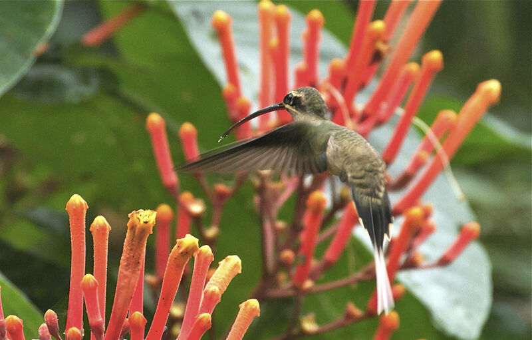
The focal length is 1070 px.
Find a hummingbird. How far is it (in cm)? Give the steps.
Position in the image: (316, 158)
Edges: (247, 116), (392, 222)
Size in the image = √((392 - 247)² + (222 - 116)²) = 180 px
Actual size ≈ 8.7 cm
Distance from the camera = focal length · actual size / size in the image = 1070 · 8.7 / 180 = 51.7 cm
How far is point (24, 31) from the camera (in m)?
0.623
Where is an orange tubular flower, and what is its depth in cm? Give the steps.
Position in the image: (76, 259)
Edges: (75, 326), (78, 195)
Size in the image = √((78 - 75)² + (326 - 195)²) = 131 px
Actual size ≈ 5.5 cm
Distance from the camera = focal length · actual size / size in the image = 1070 · 5.5 / 131 = 44.9 cm
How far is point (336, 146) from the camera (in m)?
0.526
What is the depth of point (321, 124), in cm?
50.4
